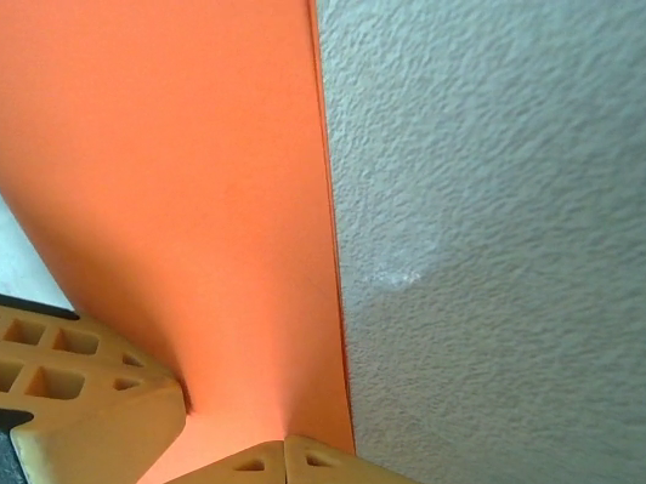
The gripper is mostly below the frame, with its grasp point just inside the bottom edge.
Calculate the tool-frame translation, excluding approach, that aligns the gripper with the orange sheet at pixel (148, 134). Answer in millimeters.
23 mm left, then 60 mm up
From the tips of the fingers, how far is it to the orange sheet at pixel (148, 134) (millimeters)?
65 mm
